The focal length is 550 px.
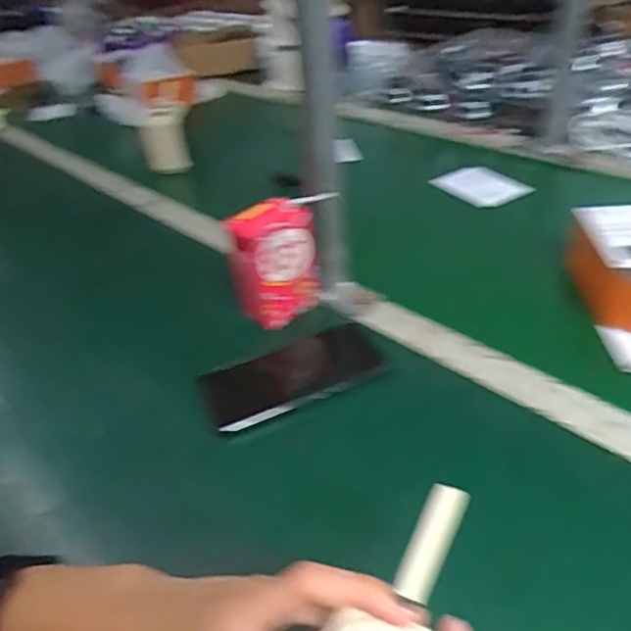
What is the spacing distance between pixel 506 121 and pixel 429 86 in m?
0.181

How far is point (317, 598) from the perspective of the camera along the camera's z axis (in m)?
0.227

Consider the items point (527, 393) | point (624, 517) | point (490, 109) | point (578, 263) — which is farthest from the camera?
point (490, 109)

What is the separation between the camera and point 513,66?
0.899 metres

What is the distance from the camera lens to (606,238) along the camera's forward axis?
495 millimetres

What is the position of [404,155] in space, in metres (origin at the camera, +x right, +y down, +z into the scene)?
(0.139, -0.250, 0.852)

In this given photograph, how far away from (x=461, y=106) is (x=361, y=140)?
0.197 m

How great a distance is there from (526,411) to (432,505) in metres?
0.198

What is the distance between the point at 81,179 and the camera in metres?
0.976

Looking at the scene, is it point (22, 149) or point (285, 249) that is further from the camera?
point (22, 149)

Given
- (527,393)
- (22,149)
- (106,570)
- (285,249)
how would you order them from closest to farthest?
(106,570) → (527,393) → (285,249) → (22,149)

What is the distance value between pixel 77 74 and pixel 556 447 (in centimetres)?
162.3

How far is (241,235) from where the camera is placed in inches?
19.25

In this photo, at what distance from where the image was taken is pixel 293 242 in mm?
497

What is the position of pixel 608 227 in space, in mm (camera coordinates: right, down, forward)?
(273, -82, 508)

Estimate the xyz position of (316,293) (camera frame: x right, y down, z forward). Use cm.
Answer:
(0.1, -2.2, 54.6)

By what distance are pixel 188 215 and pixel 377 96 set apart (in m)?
0.470

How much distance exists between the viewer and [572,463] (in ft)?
1.268

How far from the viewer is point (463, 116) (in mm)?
919

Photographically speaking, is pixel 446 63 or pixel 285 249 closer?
pixel 285 249

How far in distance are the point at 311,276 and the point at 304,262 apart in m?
0.020

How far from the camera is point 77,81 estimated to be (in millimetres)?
1600

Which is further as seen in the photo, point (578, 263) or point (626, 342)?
point (578, 263)
